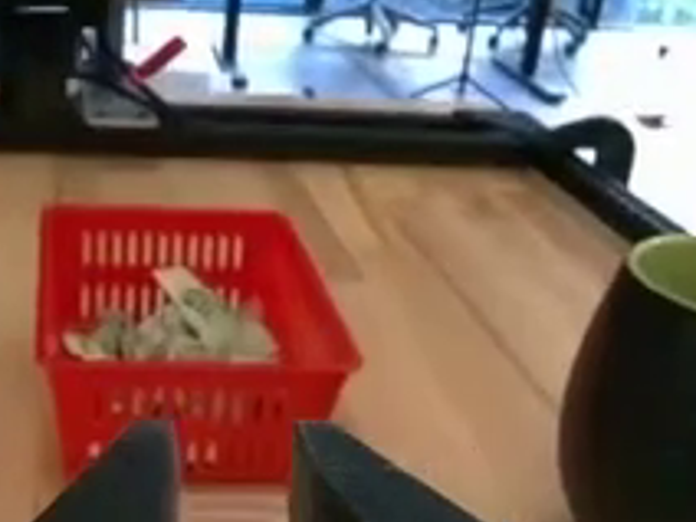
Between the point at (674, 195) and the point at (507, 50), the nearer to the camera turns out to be the point at (674, 195).
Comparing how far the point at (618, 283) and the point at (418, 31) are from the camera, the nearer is the point at (618, 283).
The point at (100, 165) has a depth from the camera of two feet.
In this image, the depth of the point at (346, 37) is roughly fifteen feet.
